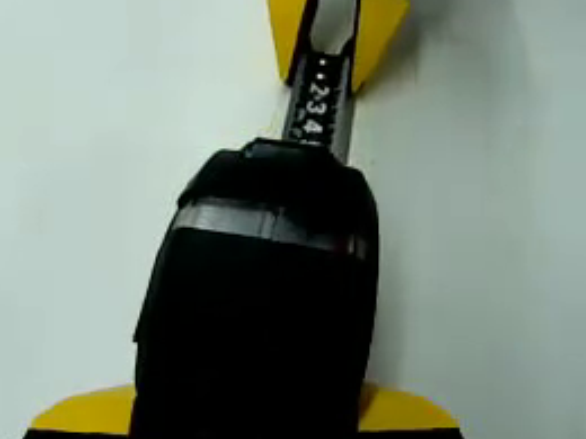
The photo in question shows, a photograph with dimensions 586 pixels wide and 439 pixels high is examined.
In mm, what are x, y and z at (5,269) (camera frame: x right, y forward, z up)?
(-118, 171, -23)

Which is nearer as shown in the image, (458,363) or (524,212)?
(458,363)

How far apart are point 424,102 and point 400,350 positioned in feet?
0.39

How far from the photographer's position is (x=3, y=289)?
0.550 ft

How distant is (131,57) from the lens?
22.6 centimetres

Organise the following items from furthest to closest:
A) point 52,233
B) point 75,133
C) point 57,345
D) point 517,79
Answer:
1. point 517,79
2. point 75,133
3. point 52,233
4. point 57,345

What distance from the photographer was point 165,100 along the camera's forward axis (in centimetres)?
21.4

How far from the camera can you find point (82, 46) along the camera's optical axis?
9.06 inches

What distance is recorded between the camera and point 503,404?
0.16 meters

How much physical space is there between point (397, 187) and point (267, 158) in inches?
4.66

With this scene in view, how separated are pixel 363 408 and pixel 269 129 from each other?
13.9cm

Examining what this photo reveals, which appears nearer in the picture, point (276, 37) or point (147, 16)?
point (276, 37)

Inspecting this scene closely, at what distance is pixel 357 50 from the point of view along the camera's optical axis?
0.20 m

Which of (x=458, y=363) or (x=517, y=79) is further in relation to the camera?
(x=517, y=79)

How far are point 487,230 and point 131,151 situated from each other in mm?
158

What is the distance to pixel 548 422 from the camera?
0.512 feet

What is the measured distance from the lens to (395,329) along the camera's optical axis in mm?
171

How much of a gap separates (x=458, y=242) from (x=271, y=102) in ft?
0.34

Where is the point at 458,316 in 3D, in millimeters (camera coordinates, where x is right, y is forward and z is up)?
(64, 174, -38)

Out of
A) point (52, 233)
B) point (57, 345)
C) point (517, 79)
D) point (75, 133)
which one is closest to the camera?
point (57, 345)

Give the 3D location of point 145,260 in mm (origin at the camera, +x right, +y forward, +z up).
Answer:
(-57, 179, -16)

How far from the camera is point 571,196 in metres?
0.20

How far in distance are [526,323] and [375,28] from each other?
0.14m
